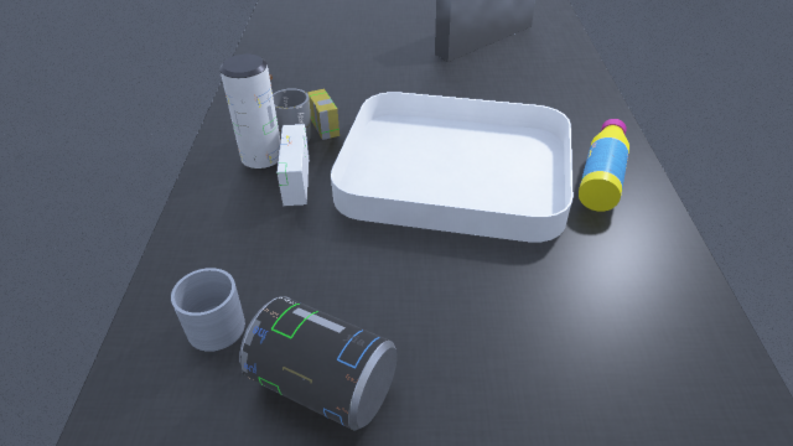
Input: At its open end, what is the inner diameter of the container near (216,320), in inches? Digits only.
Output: 2.0
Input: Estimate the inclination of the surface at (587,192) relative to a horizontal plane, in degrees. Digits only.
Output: 90
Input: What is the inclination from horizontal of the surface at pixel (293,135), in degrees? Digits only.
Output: 0
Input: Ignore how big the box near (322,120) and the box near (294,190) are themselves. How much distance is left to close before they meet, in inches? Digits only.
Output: 1.6
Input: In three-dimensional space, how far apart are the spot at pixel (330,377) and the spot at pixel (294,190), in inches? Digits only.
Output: 11.3
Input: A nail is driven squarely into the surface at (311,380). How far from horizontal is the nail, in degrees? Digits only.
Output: 36
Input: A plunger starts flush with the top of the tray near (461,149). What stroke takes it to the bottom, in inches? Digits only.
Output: 1.4
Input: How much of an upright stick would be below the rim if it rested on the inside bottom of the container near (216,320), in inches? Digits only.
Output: 1.9
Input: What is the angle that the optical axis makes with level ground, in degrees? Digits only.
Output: 42
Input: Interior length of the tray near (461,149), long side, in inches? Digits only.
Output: 10.5
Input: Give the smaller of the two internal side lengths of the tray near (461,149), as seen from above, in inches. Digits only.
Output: 8.8
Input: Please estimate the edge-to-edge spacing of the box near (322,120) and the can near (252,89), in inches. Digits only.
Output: 2.3
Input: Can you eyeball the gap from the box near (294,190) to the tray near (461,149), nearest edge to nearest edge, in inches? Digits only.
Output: 1.2
